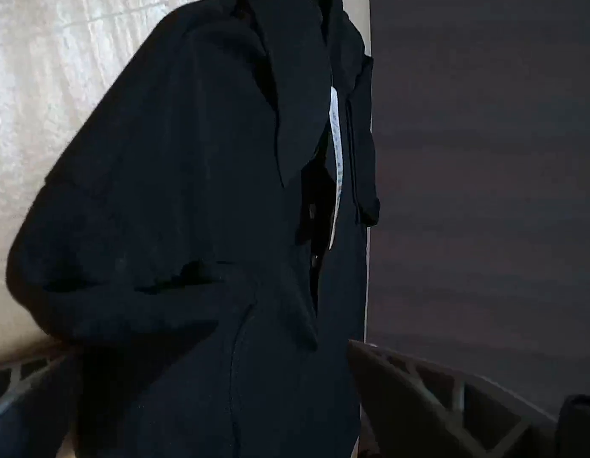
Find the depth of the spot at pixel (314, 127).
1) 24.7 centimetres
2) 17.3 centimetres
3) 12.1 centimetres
1
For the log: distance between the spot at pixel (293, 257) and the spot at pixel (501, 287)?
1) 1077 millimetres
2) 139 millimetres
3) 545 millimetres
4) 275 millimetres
1
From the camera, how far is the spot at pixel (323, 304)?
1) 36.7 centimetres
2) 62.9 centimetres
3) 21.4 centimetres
1
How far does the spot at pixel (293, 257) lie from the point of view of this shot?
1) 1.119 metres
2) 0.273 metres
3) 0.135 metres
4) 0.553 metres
2
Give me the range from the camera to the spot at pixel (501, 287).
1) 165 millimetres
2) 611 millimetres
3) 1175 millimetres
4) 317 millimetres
3
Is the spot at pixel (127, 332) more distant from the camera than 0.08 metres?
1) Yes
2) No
1
